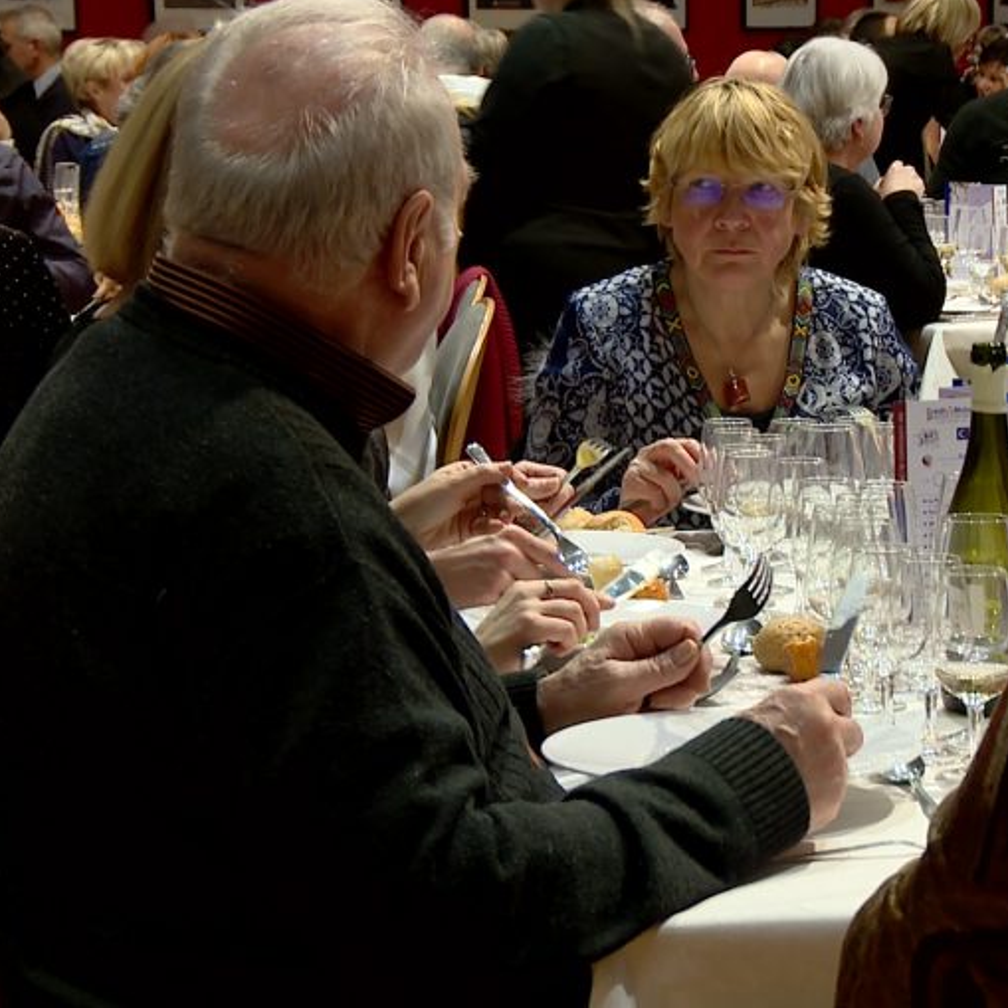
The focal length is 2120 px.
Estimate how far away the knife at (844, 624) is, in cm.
240.8
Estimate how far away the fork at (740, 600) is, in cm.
248.4
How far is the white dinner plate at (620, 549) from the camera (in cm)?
310.7
